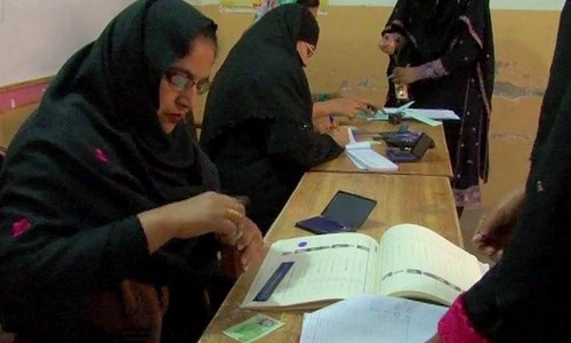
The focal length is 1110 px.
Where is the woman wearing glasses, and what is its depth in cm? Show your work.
Pixel: (267, 112)
Edge pixels: (263, 231), (279, 7)
Size in pixels = sqrt((279 - 263)^2 + (231 - 7)^2) = 225 px
Physical size ≈ 75.0 cm
Depth = focal length * physical size / size in pixels = 1110 * 75.0 / 225 = 370.0 cm
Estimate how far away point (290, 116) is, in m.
3.653
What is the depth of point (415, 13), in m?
5.057
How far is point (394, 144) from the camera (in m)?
4.044
